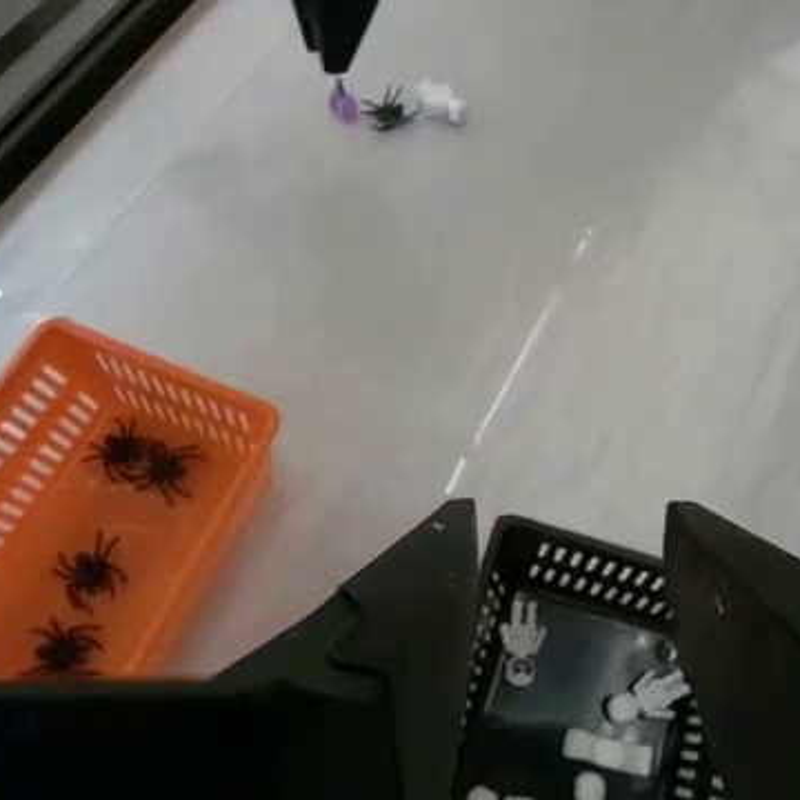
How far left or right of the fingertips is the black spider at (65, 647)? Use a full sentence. The sideways correction needed to align the end effector with the black spider at (65, 647) is 19.5 cm to the left.
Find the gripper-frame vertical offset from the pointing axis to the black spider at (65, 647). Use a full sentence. In the gripper's frame, the vertical correction needed to align with the black spider at (65, 647) is 14.0 cm down.
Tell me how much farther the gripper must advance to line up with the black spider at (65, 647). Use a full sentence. The along-axis distance from the fingertips to the black spider at (65, 647) works out to 14.8 cm.
